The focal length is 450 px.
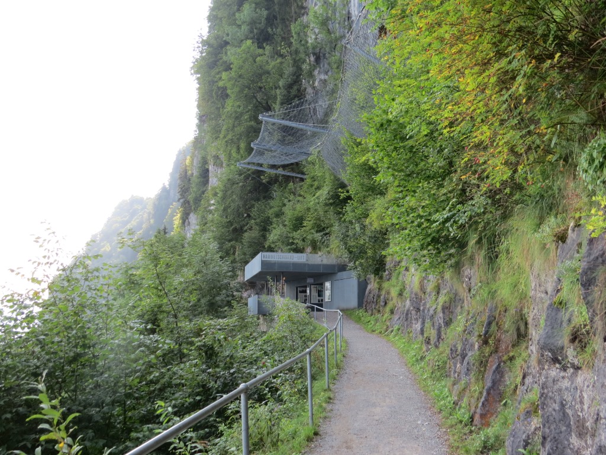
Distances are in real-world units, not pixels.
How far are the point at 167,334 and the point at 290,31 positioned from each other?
4003 centimetres

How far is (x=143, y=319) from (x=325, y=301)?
1974 centimetres

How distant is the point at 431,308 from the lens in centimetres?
1082

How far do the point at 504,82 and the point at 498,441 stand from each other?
12.1ft

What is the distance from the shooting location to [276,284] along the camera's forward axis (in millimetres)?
30453

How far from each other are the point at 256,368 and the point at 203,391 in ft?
3.47

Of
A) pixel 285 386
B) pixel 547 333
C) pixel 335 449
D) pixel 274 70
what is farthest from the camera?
pixel 274 70

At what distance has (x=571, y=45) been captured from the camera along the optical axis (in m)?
3.78

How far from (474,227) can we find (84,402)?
253 inches

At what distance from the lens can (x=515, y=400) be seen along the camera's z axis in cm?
496

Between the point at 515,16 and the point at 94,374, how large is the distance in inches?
274

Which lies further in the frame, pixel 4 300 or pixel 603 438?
pixel 4 300

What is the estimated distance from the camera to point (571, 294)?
3732 mm

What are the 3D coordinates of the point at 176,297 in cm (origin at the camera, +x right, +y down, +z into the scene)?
(-375, 208, 1329)

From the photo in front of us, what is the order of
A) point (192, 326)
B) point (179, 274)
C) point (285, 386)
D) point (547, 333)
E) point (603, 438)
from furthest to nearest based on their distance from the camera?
point (179, 274), point (192, 326), point (285, 386), point (547, 333), point (603, 438)

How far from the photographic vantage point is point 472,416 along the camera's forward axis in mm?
5746

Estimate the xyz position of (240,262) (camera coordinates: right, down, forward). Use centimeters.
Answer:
(-564, 318, 4041)

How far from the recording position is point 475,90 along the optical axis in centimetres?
406

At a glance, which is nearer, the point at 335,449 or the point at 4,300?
the point at 335,449

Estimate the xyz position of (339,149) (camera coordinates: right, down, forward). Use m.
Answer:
(1.94, -4.09, 23.50)

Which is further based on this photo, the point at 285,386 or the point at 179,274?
the point at 179,274

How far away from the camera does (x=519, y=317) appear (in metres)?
5.49

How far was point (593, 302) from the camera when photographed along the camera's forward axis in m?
3.38
